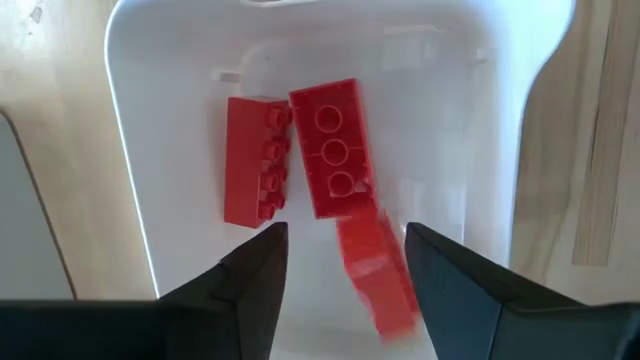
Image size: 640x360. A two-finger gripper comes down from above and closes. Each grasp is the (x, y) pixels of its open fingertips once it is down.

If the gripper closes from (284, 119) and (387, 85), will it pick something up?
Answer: No

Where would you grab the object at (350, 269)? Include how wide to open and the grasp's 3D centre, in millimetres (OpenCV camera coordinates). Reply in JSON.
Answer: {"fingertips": [[309, 214], [404, 194]], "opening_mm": 55, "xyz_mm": [18, 12, 179]}

